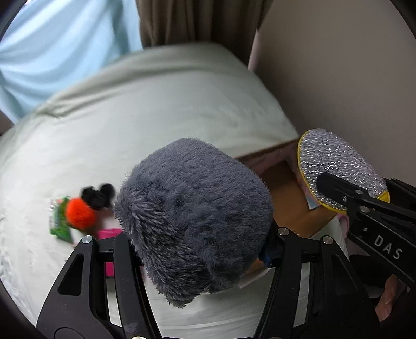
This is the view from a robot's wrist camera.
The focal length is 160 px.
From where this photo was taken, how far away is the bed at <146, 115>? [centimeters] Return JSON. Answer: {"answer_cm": 37.3}
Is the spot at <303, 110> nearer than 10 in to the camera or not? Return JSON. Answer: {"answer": false}
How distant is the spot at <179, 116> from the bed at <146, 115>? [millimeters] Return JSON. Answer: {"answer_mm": 88}
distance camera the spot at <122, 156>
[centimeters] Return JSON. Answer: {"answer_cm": 32.1}
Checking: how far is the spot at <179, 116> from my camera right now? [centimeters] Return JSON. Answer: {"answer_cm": 37.6}
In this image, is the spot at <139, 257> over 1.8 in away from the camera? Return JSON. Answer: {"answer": true}
